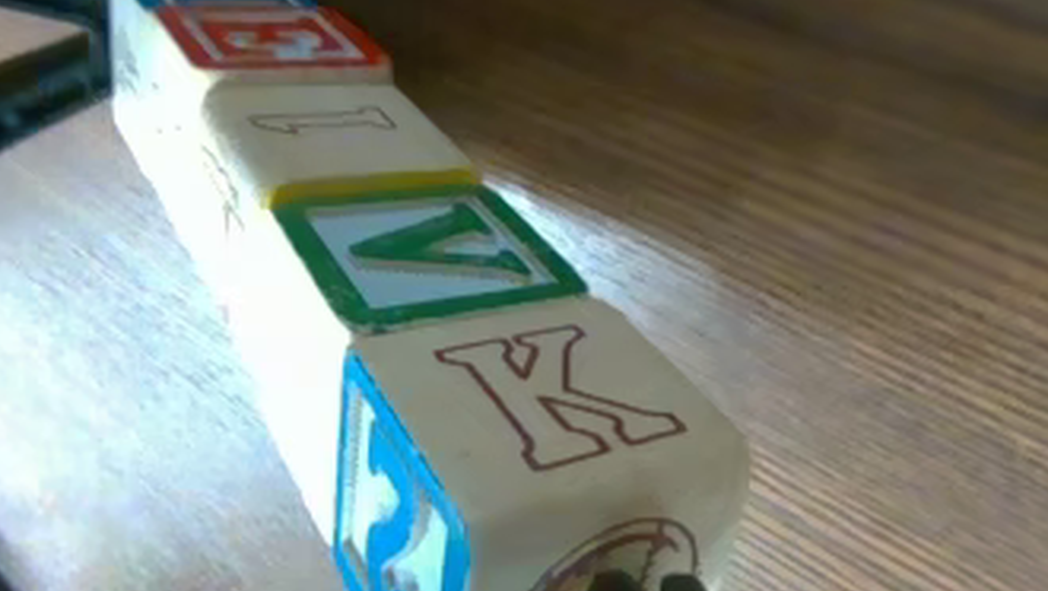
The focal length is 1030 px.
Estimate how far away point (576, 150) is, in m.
0.164
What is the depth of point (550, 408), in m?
0.100
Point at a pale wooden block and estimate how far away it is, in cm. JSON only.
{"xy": [538, 452], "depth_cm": 9.4}
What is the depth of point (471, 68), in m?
0.175
